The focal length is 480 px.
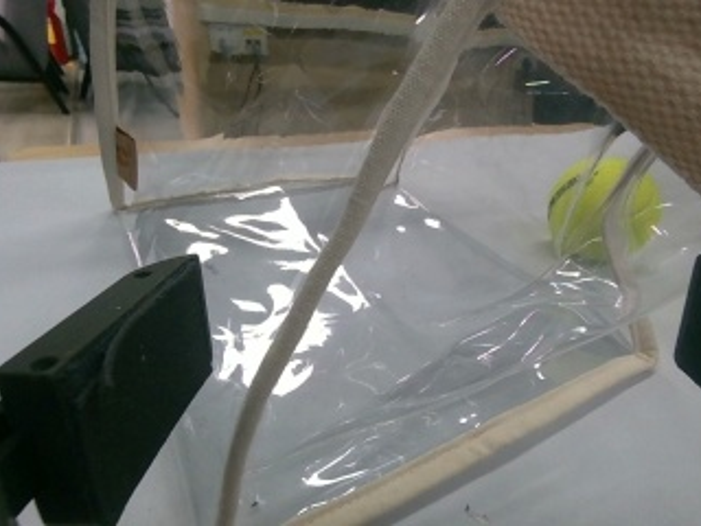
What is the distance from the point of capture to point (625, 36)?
0.226 ft

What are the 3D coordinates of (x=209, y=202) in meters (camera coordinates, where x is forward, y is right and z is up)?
(0.324, -0.092, 0.040)

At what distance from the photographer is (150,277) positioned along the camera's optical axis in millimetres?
82

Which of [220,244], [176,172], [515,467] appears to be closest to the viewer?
[515,467]

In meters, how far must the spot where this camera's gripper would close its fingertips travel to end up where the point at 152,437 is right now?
0.066

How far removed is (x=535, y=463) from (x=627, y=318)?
0.119 m

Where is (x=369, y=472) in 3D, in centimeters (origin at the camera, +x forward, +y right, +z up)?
(15.9, 0.7, -7.0)

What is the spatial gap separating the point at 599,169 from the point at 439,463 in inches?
8.69

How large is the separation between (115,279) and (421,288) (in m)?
0.157

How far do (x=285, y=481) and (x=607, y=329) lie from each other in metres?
0.166

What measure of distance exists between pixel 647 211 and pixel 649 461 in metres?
0.173

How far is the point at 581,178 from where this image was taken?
291mm

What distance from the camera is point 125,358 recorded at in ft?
0.222

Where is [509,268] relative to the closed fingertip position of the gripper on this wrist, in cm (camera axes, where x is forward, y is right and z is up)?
(17.7, 7.9, -0.1)

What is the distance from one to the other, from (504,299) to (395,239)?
0.270 feet

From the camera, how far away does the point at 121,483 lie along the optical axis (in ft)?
0.223

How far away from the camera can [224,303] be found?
236mm

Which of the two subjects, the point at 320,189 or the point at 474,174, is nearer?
the point at 320,189

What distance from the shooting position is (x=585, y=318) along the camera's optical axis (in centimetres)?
23.4

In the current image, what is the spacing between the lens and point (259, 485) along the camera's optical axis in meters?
0.156

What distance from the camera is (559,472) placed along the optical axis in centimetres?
15.8

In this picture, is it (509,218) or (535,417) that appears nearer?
(535,417)

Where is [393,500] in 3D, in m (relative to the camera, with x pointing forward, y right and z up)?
(0.144, 0.013, -0.073)

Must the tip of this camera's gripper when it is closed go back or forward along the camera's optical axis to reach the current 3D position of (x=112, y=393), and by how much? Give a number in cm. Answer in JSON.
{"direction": "back", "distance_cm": 4.5}

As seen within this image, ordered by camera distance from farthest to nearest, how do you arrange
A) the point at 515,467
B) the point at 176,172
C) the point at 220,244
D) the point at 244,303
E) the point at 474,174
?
the point at 474,174 > the point at 176,172 > the point at 220,244 > the point at 244,303 > the point at 515,467

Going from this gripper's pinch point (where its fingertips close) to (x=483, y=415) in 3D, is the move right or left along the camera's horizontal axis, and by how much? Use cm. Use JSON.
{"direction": "right", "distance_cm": 3.2}

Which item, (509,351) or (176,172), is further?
(176,172)
